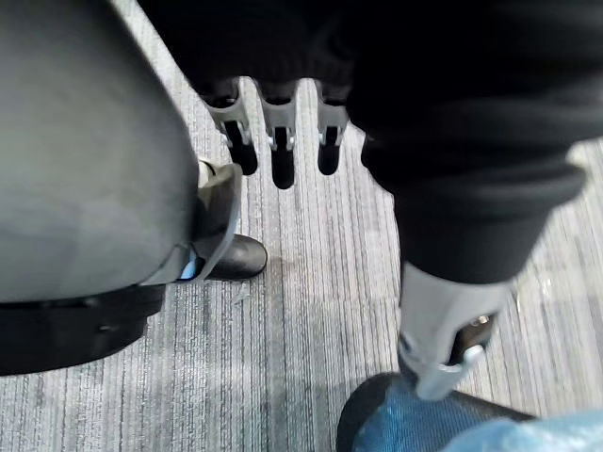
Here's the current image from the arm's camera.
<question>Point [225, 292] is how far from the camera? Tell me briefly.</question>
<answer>The camera is 41.1 cm from point [225, 292].</answer>
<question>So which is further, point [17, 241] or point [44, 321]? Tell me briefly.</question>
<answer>The more distant is point [44, 321].</answer>
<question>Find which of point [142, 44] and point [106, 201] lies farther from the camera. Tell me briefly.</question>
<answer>Point [142, 44] is farther.</answer>
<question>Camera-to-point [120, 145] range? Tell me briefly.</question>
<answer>It's roughly 7.9 cm from the lens.</answer>
